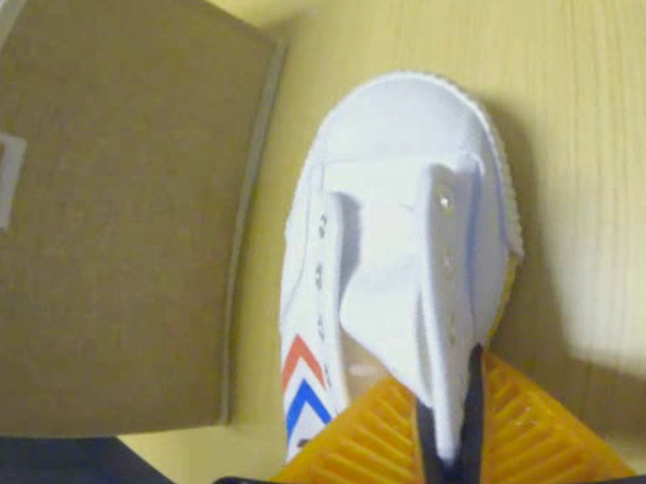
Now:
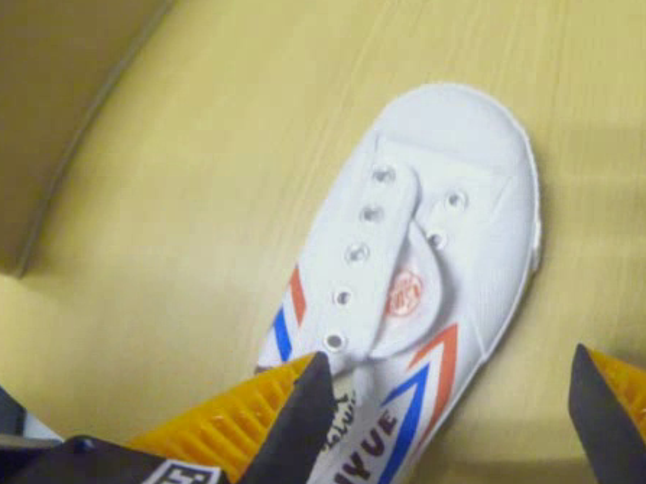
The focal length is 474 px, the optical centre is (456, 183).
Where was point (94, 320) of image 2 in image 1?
hidden
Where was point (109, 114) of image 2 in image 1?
[268, 203]
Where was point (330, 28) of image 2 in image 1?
[536, 19]
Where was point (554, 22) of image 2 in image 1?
out of view
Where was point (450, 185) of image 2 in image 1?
moved
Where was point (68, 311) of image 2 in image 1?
hidden
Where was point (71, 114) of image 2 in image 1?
[218, 219]
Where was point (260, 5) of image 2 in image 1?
[415, 12]
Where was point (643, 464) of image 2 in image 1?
on the gripper
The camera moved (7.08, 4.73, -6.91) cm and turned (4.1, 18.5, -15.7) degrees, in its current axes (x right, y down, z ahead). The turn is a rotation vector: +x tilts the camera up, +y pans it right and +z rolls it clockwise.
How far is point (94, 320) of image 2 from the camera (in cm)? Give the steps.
In image 1: hidden, so can't triangulate
Estimated depth ≈ 21.6 cm
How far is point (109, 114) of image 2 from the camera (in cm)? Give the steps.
In image 1: (268, 203)
Lens distortion: too large to triangulate
Estimated depth ≈ 27.6 cm
